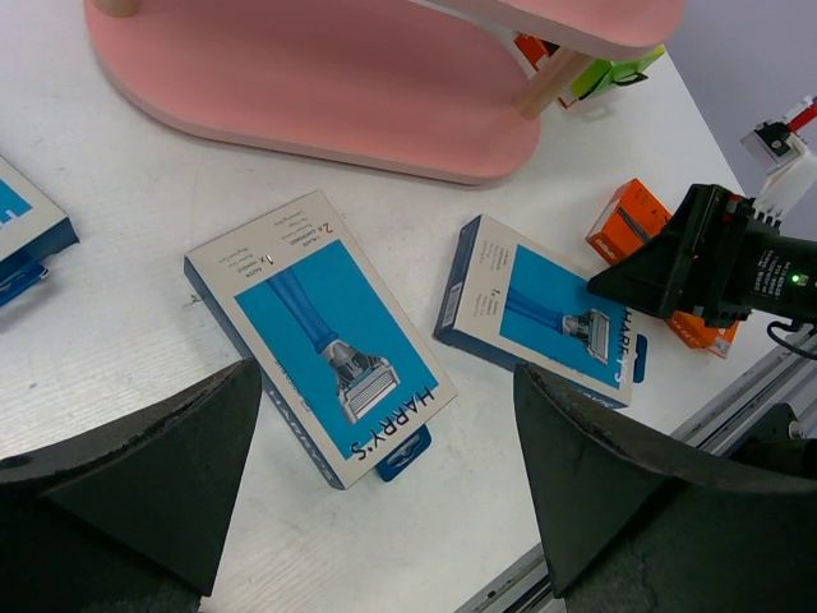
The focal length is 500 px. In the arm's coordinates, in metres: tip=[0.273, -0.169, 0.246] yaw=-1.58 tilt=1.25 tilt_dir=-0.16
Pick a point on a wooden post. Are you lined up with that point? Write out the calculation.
Wooden post: at (566, 64)
Where the gripper would land if lowered straight down: (268, 433)
Error right in the picture ≈ 0.206 m
Error up in the picture ≈ 0.312 m
Picture right, in the arm's axes = (cos(yaw), sin(yaw)) = (cos(-1.58), sin(-1.58)) = (-0.009, -1.000)
Picture up, in the arm's axes = (-sin(yaw), cos(yaw)) = (1.000, -0.009)
Move = error right × picture right + error up × picture up = 0.206 × (-0.009, -1.000) + 0.312 × (1.000, -0.009) = (0.310, -0.209) m
Goal = tip + move = (0.273, -0.169) + (0.310, -0.209) = (0.583, -0.378) m
Length of the move = √(0.310² + (-0.209)²) = 0.374 m
Lined up (within 0.02 m)? 0.374 ≥ 0.02, so no
